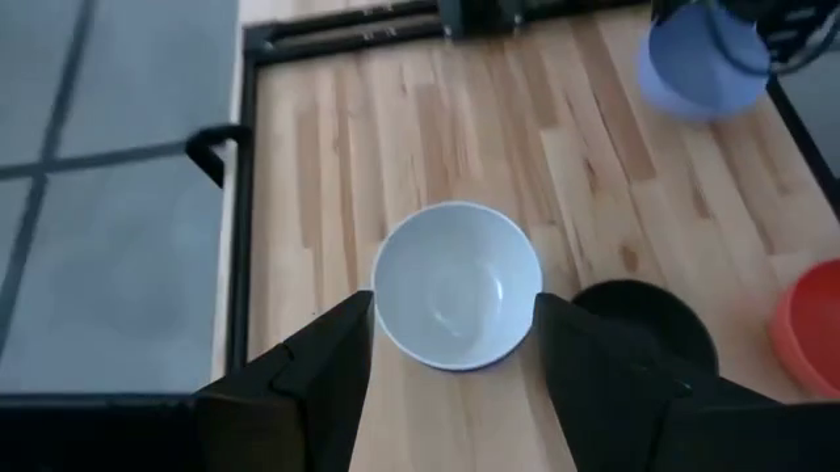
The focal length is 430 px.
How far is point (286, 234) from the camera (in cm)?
57.2
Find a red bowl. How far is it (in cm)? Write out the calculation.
Location: (806, 320)
Opposite edges: (804, 274), (804, 386)
Size in pixels = 386 - 274 = 112 px
Real size ≈ 10.8 cm
Depth = focal length × real size / size in pixels = 430 × 10.8 / 112 = 41.5 cm
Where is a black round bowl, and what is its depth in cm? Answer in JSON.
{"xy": [625, 300], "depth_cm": 44.5}
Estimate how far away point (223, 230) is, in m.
0.577
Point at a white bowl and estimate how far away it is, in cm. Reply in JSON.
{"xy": [456, 268], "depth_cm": 44.5}
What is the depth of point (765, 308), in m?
0.477
